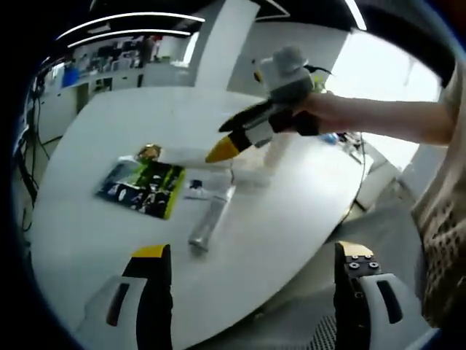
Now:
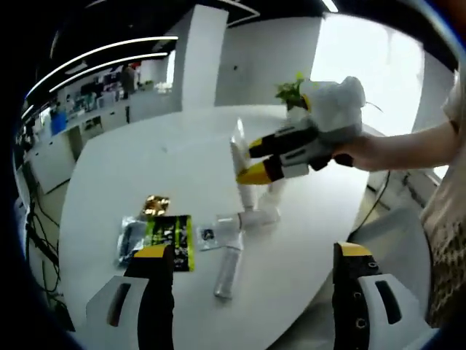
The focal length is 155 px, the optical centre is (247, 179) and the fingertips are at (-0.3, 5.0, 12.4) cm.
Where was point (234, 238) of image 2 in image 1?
[223, 191]
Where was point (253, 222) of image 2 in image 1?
[245, 179]
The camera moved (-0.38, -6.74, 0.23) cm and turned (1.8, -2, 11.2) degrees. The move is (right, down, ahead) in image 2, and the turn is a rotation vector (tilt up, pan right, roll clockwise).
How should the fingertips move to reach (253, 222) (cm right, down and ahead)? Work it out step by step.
Match in image 1: (245, 179)
Lens distortion: small
Corrected for the turn = (245, 179) rotated by (-1.8, 2, -11.2) degrees = (251, 184)
Shift in y = 184 - 222 = -38 px
Pixels from centre = 184 - 179 = 5 px
Depth = (focal length × move down - pixels from centre × move ahead) / shift = (155 × (-6.74) - 5 × 0.23) / (-38) = (-1044.7 - 1.15) / (-38) = -1045.85 / (-38) = 27.5 cm
Right of the camera = (x - centre x) × depth / focal length = (253 - 247) × 27.5 / 155 = 1.1 cm
Down from the camera = (y - centre y) × depth / focal length = (222 - 179) × 27.5 / 155 = 7.6 cm
From the fingertips = (right, down, depth) - fingertips = (1.1, 7.6, 27.5) - (-0.3, 5.0, 12.4) = (1.4, 2.6, 15.1) cm
Would closing now pinch that exact spot? no
